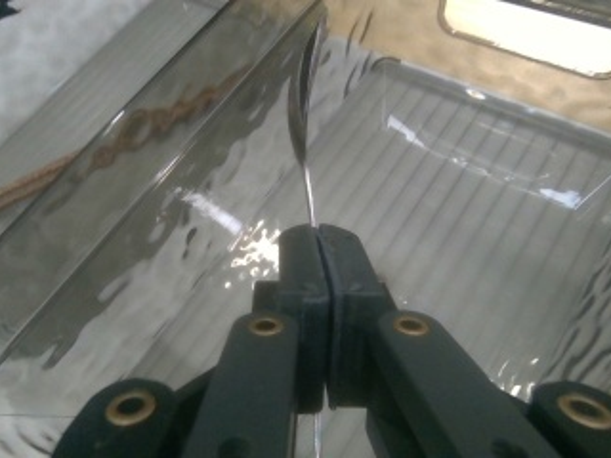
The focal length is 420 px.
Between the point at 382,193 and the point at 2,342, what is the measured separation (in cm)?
19.0

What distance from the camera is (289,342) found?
0.07m

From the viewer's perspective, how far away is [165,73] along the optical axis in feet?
0.57

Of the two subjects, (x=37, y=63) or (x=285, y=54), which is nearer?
(x=285, y=54)

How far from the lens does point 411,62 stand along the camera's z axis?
0.818 feet

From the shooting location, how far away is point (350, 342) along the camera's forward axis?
0.261 feet

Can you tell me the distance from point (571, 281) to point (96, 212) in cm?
21.3

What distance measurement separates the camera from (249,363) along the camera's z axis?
0.06 m

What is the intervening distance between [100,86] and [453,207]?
24.7 centimetres

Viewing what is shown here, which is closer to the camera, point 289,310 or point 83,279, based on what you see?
point 289,310

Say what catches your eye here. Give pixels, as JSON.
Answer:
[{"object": "thin metal utensil", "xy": [306, 105]}]

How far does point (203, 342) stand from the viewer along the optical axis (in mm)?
197

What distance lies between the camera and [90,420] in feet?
0.17

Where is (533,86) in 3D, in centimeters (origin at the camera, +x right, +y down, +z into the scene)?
(11.7, -7.3, 22.0)

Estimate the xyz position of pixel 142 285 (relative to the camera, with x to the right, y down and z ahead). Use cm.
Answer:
(-6.9, 2.4, 17.0)

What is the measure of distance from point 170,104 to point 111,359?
0.12 meters

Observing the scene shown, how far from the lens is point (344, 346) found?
7.9 cm
